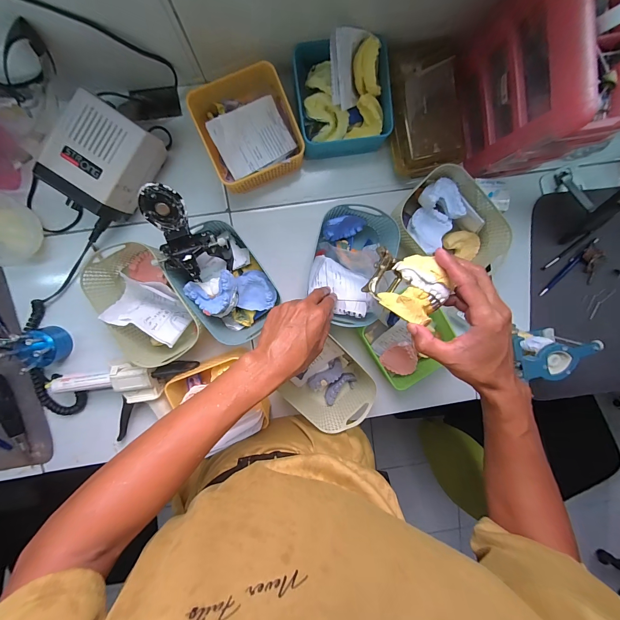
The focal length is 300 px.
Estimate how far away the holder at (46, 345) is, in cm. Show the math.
Edge pixels: (14, 355), (73, 341)
Real size ≈ 9.4 cm
Size in the image = sqrt((73 - 14)^2 + (355 - 341)^2) = 61 px
Depth = focal length * real size / size in the image = 300 * 9.4 / 61 = 46.2 cm
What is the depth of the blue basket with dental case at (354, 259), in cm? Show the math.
Edge pixels: (368, 206), (338, 325)
Real size ≈ 19.1 cm
Size in the image = sqrt((368 - 338)^2 + (325 - 206)^2) = 123 px
Depth = focal length * real size / size in the image = 300 * 19.1 / 123 = 46.6 cm
